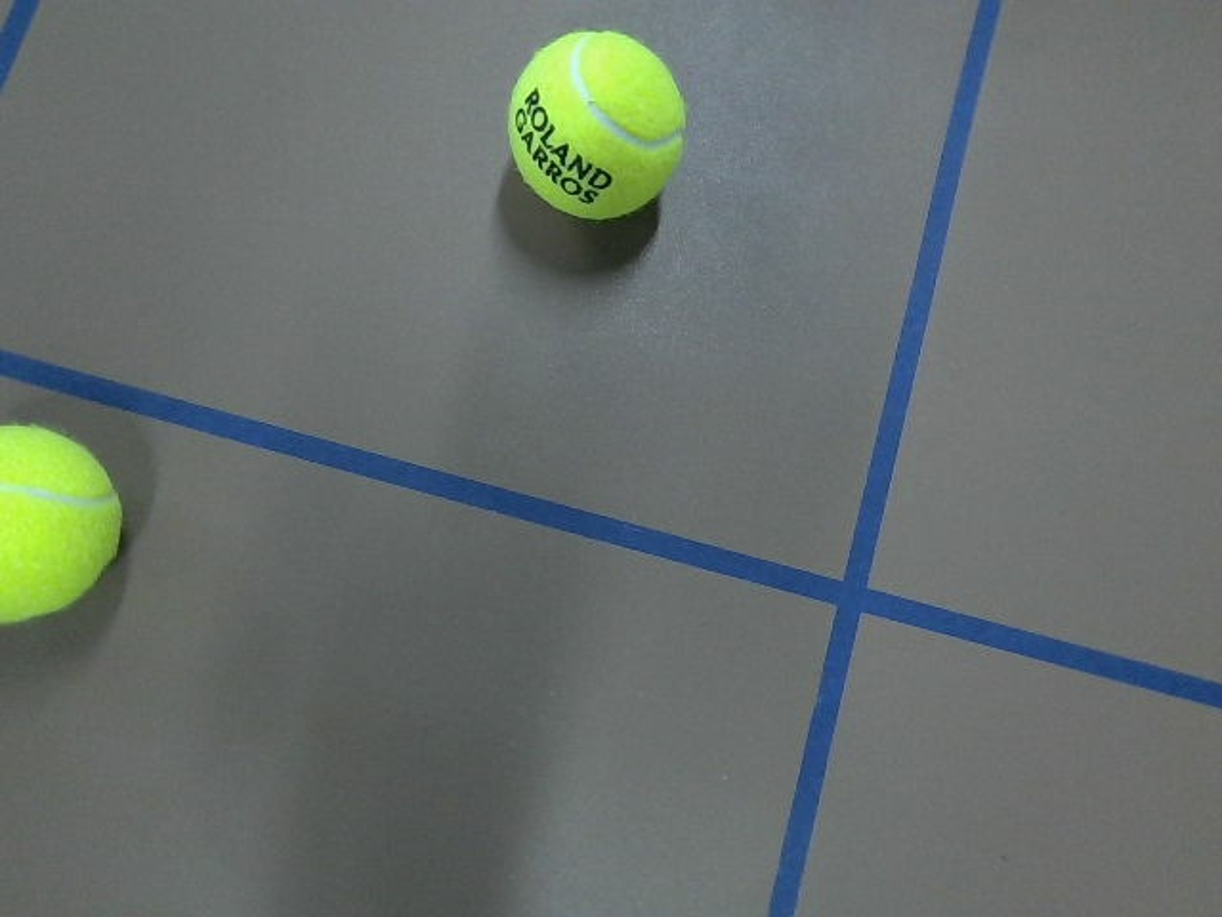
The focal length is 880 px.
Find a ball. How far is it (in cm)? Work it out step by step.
Pixel: (596, 104)
Opposite edges: (508, 125), (684, 125)
Size in pixels = 684 - 508 = 176 px
True size ≈ 6.6 cm
Distance = focal length · true size / size in pixels = 880 · 6.6 / 176 = 33.0 cm
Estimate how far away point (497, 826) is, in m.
0.34
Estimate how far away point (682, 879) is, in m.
0.34
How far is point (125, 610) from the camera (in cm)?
34.3
